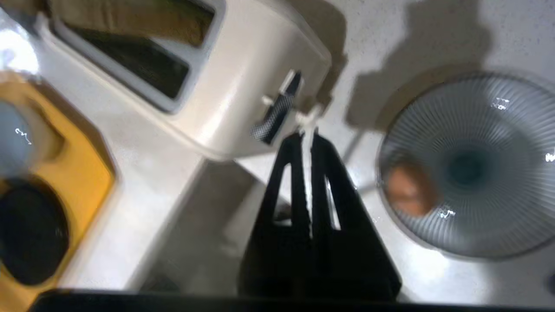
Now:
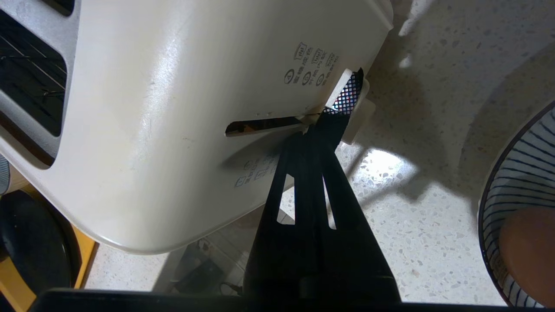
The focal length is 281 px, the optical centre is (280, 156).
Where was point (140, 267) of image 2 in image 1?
[143, 241]
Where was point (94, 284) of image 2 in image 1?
[93, 264]
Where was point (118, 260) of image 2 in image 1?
[122, 238]
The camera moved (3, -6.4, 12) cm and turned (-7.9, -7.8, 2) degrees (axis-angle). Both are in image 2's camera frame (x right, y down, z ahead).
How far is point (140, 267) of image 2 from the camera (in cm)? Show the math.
In image 1: (143, 241)
Lens distortion: small
Without the rotation = (143, 241) rotated by (7.9, 7.8, -2) degrees = (193, 200)
Parallax in y = 200 − 267 = -67 px
Pixels from centre = 200 − 156 = 44 px
Depth = (focal length × move down − pixels from centre × move ahead) / parallax = (281 × (-6.4) − 44 × 12) / (-67) = (-1798.4 − 528) / (-67) = -2326.4 / (-67) = 34.7 cm
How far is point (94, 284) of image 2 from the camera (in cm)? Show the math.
In image 1: (93, 264)
Lens distortion: small
Without the rotation = (93, 264) rotated by (7.9, 7.8, -2) degrees = (153, 220)
Parallax in y = 220 − 284 = -64 px
Pixels from centre = 220 − 156 = 64 px
Depth = (focal length × move down − pixels from centre × move ahead) / parallax = (281 × (-6.4) − 64 × 12) / (-64) = (-1798.4 − 768) / (-64) = -2566.4 / (-64) = 40.1 cm
